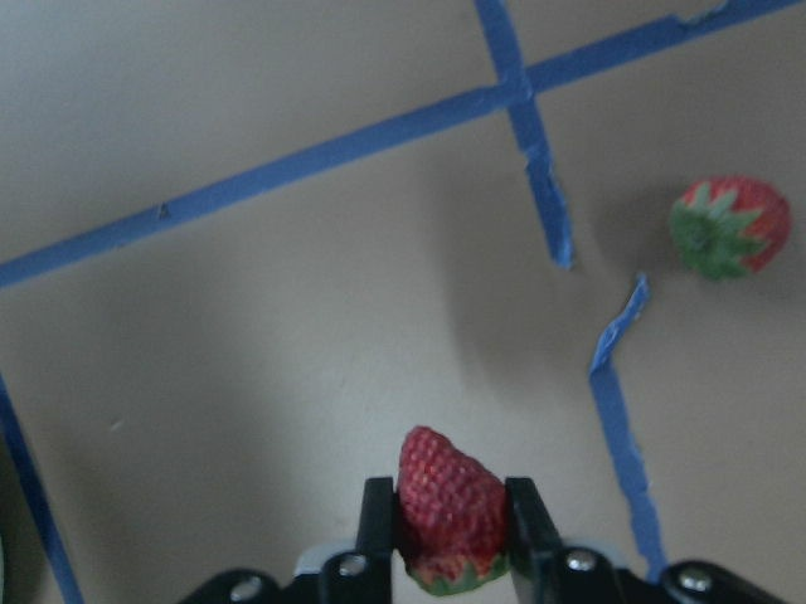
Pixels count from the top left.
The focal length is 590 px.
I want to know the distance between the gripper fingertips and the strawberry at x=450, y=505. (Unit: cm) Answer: 2.2 centimeters
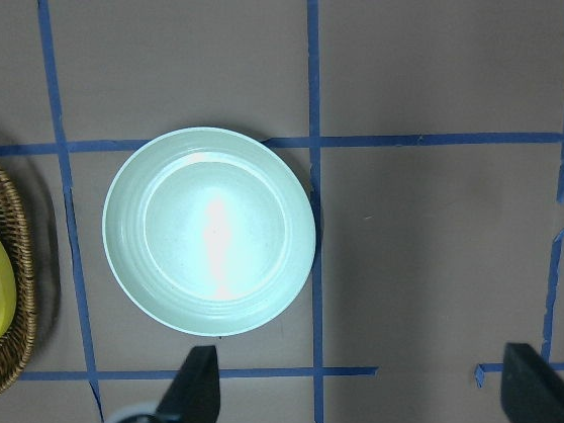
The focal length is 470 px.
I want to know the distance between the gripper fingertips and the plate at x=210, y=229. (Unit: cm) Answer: 32.6 centimeters
